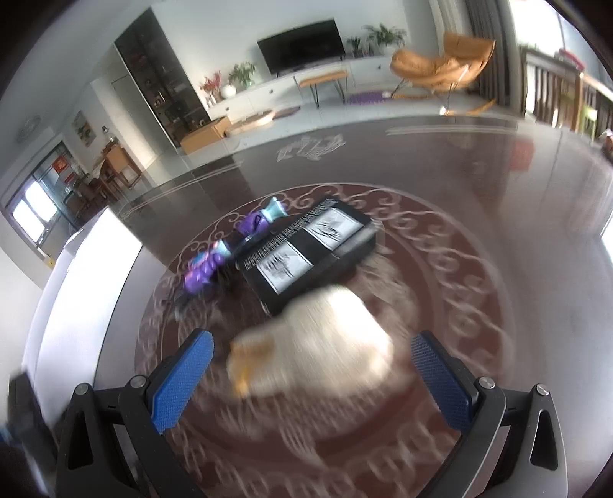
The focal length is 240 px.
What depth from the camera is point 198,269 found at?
8.33 inches

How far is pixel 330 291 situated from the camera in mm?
143

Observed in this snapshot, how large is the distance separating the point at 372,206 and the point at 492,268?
133 millimetres

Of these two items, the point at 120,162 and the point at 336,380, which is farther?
the point at 120,162

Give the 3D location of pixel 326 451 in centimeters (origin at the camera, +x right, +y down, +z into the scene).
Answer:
(1.1, 12.2, 11.6)

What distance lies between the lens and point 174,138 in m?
2.77

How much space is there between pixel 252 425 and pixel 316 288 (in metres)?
0.12

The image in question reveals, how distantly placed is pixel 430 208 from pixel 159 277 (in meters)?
0.34

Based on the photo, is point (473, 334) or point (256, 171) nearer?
point (473, 334)

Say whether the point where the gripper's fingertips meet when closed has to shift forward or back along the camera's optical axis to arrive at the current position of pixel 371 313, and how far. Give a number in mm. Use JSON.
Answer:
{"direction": "forward", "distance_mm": 37}

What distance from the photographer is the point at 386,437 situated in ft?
0.37

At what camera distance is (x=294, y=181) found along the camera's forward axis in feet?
0.99

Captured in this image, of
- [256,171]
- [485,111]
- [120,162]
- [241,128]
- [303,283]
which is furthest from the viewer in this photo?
[120,162]

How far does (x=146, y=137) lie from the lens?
9.928ft

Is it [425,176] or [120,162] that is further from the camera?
[120,162]

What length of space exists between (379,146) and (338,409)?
32.1cm

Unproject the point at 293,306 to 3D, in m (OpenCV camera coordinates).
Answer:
(-0.010, 0.026, 0.141)

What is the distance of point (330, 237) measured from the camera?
6.89 inches

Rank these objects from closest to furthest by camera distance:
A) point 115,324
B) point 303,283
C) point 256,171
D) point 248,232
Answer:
point 303,283
point 248,232
point 115,324
point 256,171

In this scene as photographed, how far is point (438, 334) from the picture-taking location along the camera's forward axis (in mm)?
141

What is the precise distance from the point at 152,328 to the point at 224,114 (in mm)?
3067

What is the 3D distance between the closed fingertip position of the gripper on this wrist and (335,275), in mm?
60

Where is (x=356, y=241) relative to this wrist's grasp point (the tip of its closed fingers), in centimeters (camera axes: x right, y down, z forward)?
(3.3, -5.2, 4.1)

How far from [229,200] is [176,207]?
0.15 meters

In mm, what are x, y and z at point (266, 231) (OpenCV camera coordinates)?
(-42, -30, 223)

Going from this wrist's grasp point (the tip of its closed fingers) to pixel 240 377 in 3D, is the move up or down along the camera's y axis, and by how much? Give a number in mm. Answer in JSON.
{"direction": "down", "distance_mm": 38}

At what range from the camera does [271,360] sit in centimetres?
12.6
